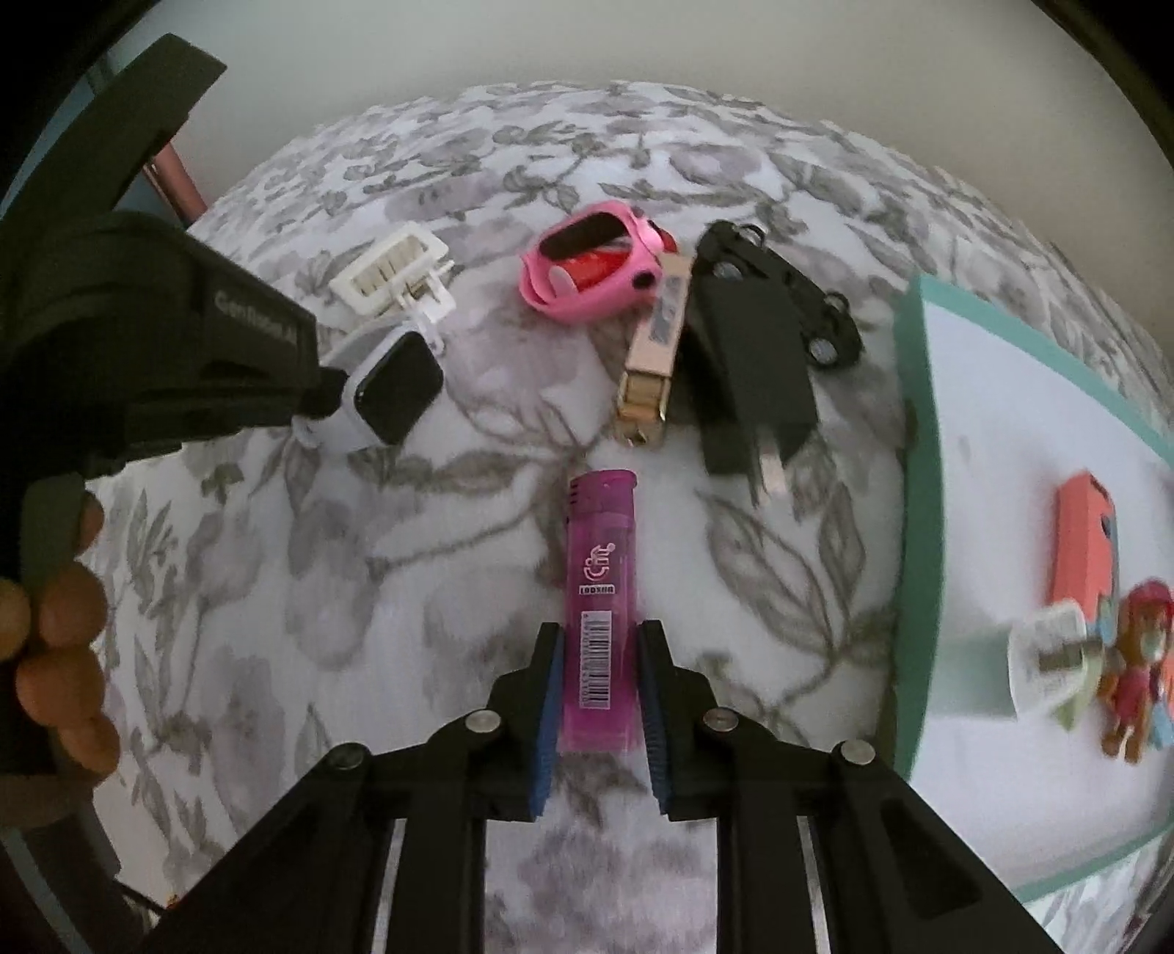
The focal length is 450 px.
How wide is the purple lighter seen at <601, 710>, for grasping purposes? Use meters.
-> 0.019 meters
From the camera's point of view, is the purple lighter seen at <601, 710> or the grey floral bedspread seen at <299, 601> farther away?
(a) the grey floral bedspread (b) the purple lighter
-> a
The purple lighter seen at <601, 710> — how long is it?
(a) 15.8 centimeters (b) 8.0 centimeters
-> b
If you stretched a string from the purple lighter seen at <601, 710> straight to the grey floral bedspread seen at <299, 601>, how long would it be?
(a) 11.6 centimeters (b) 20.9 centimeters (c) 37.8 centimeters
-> a
